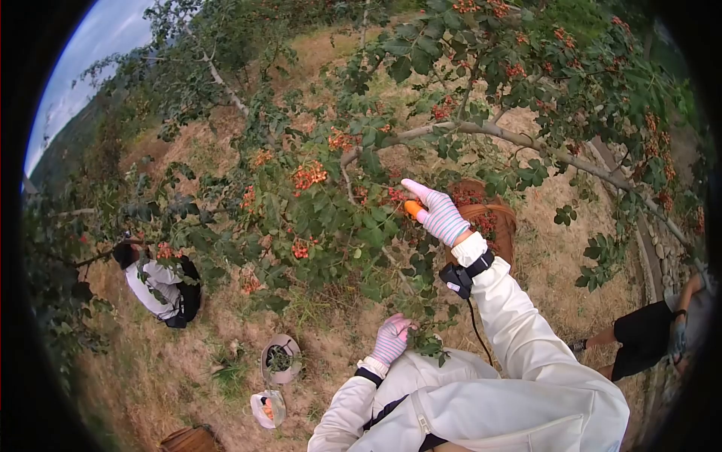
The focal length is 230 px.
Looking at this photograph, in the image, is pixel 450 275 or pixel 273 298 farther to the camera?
pixel 273 298

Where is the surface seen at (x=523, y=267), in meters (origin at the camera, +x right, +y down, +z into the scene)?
(1.117, 0.342, 1.424)

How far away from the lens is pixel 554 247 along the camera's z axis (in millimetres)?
1604

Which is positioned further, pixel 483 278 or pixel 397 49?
pixel 483 278

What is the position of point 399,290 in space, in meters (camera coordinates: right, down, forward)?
(0.051, 0.131, 0.427)

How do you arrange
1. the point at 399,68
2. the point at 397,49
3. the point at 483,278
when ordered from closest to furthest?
1. the point at 397,49
2. the point at 399,68
3. the point at 483,278

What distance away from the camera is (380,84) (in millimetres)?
3019

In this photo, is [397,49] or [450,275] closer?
[397,49]

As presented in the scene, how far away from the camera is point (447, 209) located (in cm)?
39.1

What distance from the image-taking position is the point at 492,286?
336 mm

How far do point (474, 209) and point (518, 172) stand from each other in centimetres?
30.5

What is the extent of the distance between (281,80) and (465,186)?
161.76 inches

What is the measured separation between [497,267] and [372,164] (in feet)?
0.997

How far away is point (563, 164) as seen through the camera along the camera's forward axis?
0.454 meters

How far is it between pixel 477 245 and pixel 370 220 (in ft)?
0.705

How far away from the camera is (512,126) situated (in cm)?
251.2

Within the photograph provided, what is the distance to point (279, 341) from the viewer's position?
126.7cm

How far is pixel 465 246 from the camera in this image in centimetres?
36.4

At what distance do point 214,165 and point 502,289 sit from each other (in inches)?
130.15

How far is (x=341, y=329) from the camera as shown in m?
1.376

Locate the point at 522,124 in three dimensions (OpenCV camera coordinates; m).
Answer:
(2.111, -1.378, 2.564)

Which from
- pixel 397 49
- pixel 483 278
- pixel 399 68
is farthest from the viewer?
pixel 483 278

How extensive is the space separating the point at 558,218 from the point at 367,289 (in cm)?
50.9
